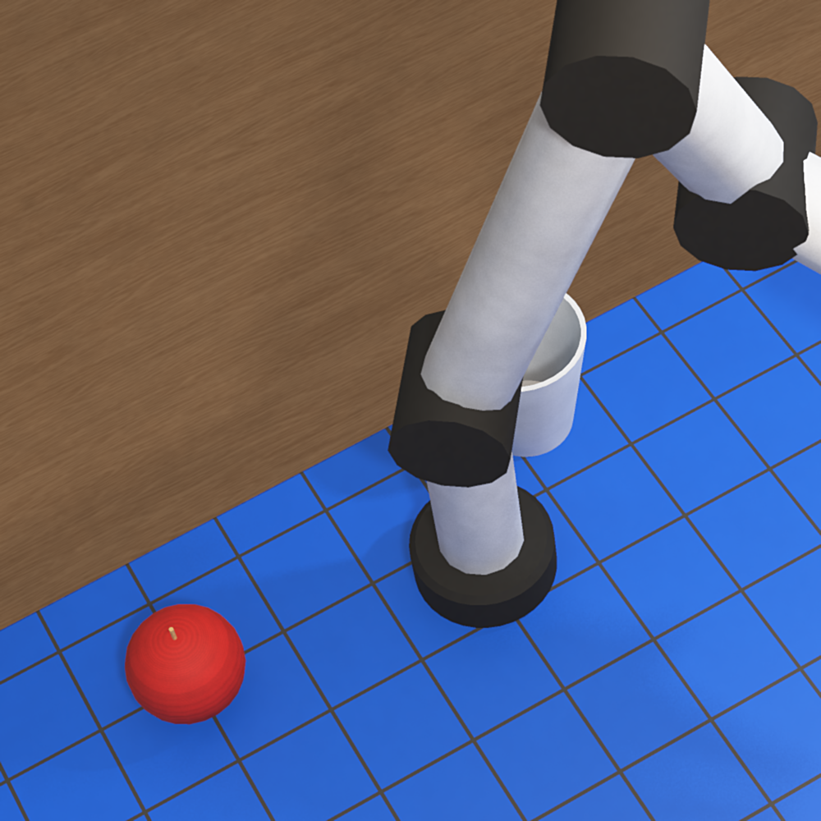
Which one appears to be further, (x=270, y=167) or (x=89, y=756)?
(x=270, y=167)

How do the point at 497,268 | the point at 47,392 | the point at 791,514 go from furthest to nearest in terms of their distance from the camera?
the point at 47,392, the point at 791,514, the point at 497,268

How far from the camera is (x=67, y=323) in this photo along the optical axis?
2.442 m

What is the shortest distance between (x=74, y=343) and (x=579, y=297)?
53.0 centimetres

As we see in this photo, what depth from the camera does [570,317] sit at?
52.96 inches

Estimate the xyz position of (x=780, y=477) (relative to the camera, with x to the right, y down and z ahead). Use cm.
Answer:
(21.7, 3.9, 136.0)

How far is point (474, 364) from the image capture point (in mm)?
1130

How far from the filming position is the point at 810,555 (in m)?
1.329

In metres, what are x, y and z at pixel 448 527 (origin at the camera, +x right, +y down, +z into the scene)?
(0.021, 0.064, 1.272)

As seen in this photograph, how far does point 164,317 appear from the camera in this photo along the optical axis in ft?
7.982

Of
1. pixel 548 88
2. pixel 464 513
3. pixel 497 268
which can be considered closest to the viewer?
pixel 548 88

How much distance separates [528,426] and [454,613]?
0.393ft

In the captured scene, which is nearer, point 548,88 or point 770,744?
point 548,88

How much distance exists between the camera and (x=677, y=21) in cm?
93.0

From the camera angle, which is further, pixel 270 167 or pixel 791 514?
pixel 270 167

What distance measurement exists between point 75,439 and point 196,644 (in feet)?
3.658

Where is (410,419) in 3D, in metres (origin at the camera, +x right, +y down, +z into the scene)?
(0.000, 0.005, 1.165)

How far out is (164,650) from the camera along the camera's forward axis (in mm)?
1270

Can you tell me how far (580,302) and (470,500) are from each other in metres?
1.167

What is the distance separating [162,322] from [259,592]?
110.6 centimetres

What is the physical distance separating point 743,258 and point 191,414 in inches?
51.48

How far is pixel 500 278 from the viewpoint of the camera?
3.510 ft

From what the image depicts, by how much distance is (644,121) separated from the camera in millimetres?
942
